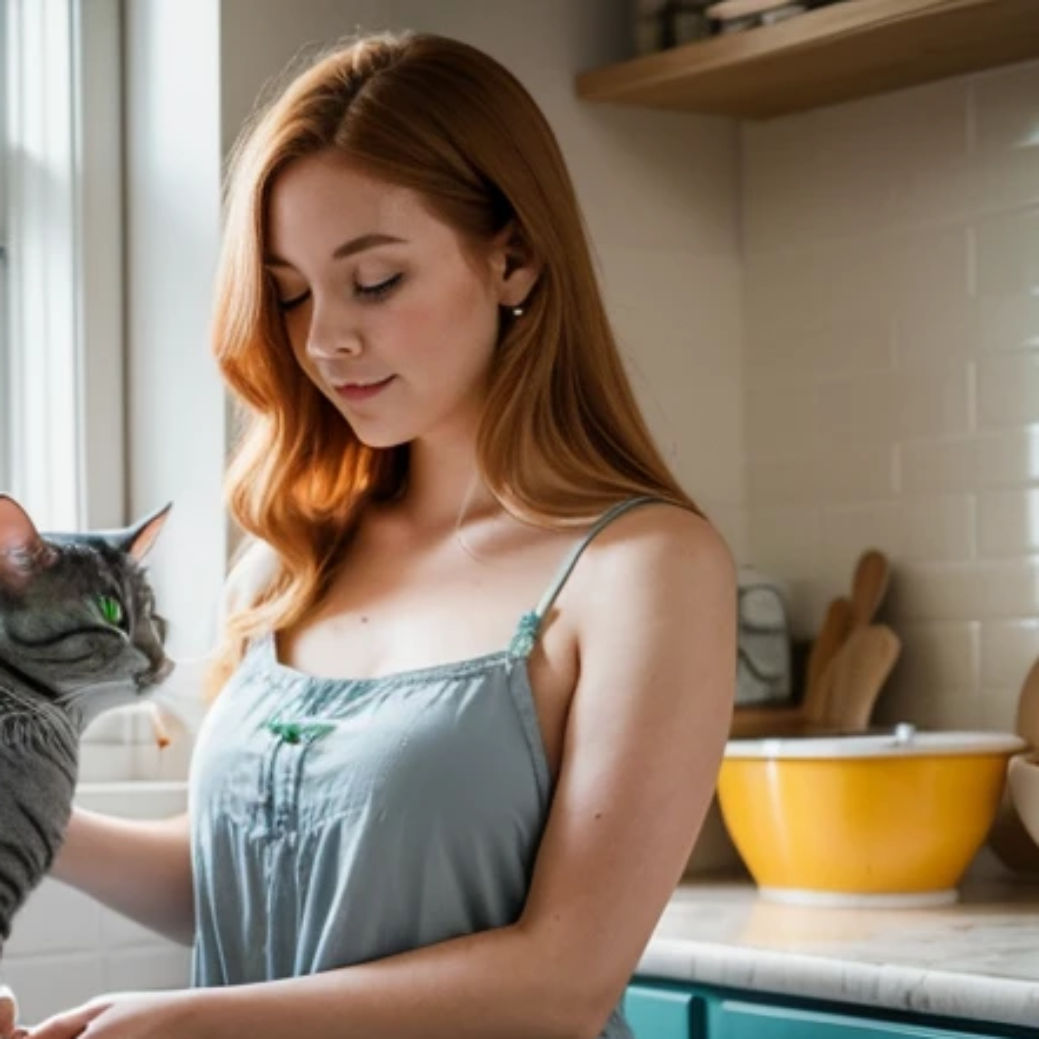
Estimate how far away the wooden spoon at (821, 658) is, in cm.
280.3
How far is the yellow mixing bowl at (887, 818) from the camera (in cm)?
242.6
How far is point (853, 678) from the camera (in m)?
2.742
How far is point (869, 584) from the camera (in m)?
2.770
